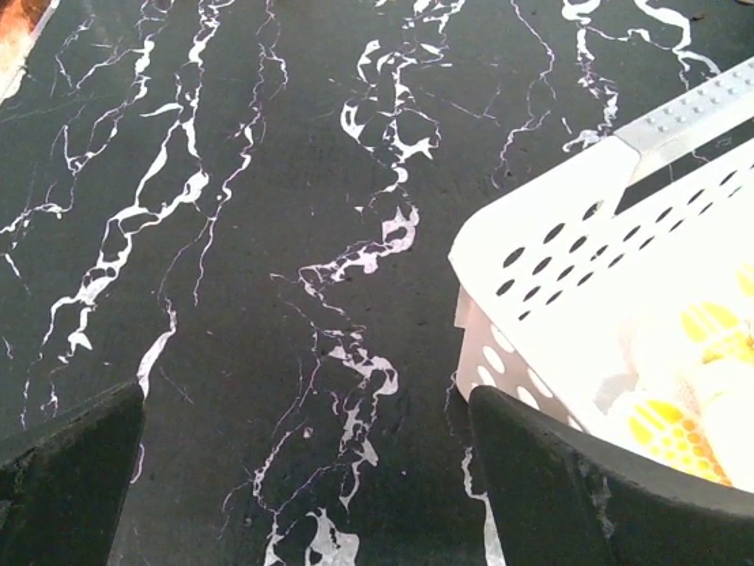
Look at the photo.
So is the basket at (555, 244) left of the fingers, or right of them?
right

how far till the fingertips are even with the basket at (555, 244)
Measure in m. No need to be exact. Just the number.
0.04

